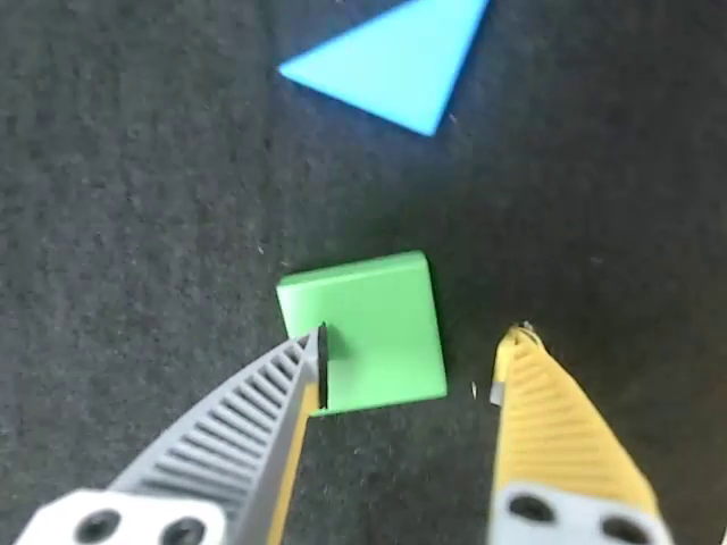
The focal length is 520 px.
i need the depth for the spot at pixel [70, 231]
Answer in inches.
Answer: 5.0 inches.
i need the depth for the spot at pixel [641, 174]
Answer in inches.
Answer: 4.7 inches.
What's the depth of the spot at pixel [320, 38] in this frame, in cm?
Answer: 11.4 centimetres.
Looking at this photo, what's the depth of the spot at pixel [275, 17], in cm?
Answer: 11.3 centimetres.
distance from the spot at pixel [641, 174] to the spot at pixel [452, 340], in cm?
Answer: 5.9 centimetres.
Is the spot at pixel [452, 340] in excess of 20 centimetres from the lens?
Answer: No.
